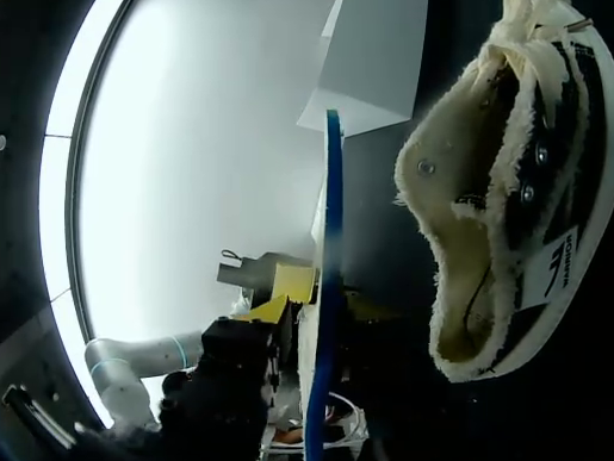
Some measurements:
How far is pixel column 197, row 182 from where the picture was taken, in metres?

about 1.43 meters

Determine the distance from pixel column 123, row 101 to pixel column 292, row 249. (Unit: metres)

about 1.60 meters

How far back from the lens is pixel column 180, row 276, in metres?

about 1.53 meters

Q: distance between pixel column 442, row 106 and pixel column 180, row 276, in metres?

about 1.74 meters

